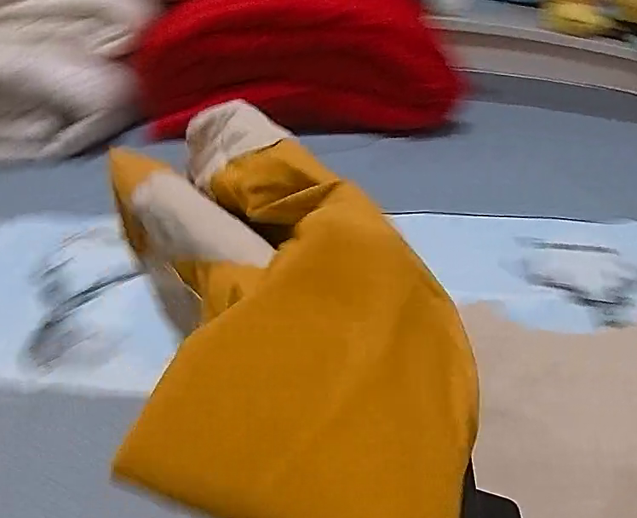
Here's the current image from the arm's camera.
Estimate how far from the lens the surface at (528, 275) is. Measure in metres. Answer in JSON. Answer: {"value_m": 0.56}
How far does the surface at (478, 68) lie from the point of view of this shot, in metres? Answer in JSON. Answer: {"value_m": 1.30}
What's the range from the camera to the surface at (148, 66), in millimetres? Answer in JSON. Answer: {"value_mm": 841}
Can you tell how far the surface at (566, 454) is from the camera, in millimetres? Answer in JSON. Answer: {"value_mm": 285}
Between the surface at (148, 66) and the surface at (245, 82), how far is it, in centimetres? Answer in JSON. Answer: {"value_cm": 18}
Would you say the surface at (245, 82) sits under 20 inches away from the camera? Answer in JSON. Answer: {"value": false}
